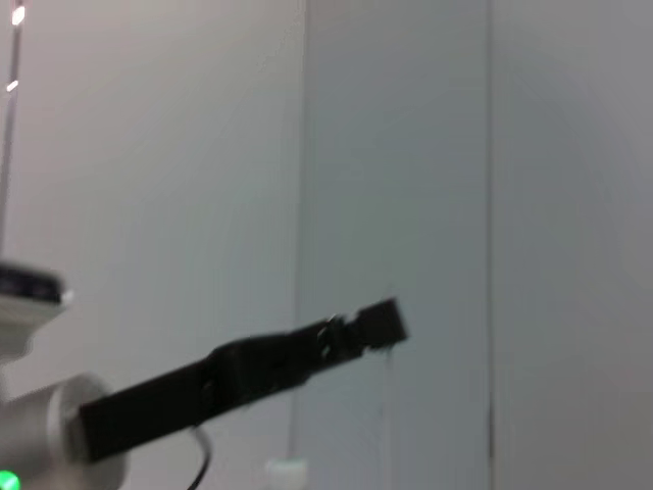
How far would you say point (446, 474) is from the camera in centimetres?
63.4

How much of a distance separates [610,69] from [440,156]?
211 millimetres

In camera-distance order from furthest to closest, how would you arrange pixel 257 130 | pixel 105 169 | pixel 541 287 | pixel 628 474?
pixel 257 130, pixel 105 169, pixel 541 287, pixel 628 474

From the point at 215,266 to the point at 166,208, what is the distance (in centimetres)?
10.6

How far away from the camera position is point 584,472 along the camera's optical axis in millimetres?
504

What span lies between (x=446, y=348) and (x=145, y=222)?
1.434 ft

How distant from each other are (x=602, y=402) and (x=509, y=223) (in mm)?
182

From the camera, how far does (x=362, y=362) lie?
0.774 metres

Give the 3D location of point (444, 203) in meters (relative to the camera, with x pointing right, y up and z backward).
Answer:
(0.121, 0.047, -0.674)

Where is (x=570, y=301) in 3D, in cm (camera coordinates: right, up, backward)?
(20.2, -4.7, -52.8)

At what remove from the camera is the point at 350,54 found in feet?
2.822

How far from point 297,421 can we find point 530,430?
1.399 ft

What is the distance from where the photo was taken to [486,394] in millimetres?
598

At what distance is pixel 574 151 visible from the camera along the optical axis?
1.760 ft

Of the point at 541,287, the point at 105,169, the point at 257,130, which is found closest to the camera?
the point at 541,287

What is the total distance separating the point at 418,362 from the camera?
68.7 cm

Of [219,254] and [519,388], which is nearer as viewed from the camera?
[519,388]

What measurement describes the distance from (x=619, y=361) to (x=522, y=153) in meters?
0.208

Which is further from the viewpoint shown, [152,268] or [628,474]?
[152,268]

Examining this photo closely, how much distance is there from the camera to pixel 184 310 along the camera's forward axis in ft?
2.793

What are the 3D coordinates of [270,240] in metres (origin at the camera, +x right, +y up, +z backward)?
(-0.094, 0.009, -0.931)

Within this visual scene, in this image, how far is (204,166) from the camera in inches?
34.80

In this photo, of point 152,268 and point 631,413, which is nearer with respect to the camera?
point 631,413
